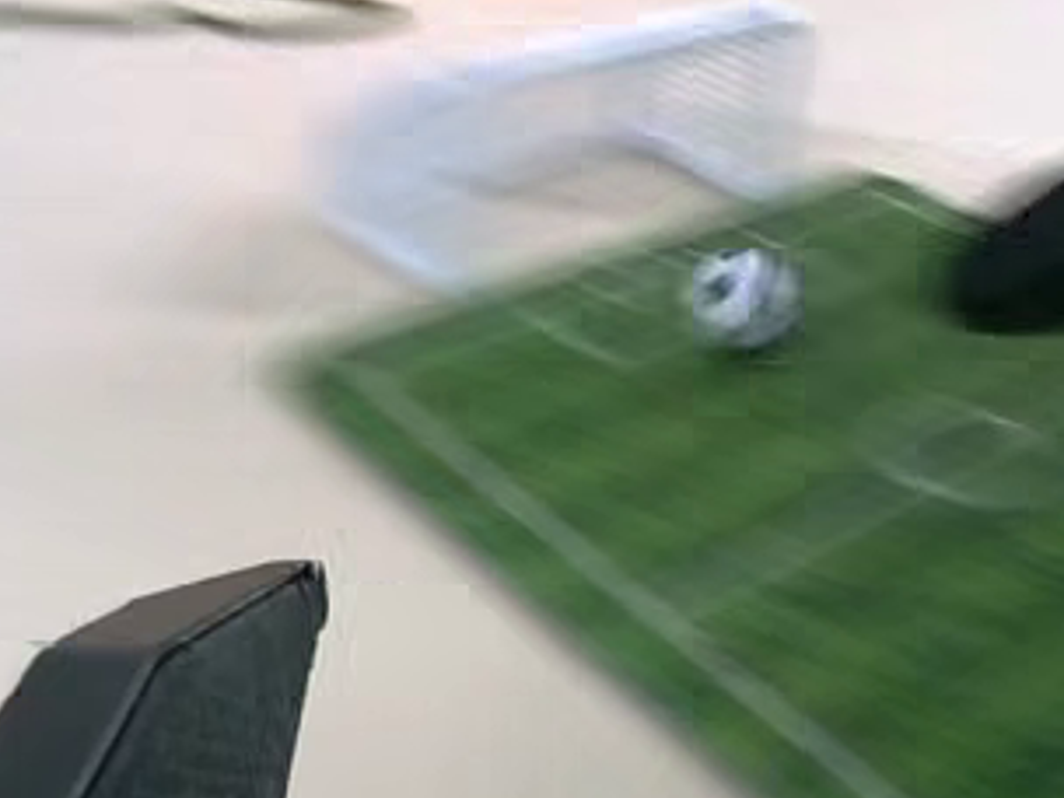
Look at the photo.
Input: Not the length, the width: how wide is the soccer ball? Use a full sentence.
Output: In reality, the soccer ball is 0.027m wide.
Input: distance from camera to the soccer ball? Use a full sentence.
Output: The distance between the lens and the soccer ball is 0.318m.
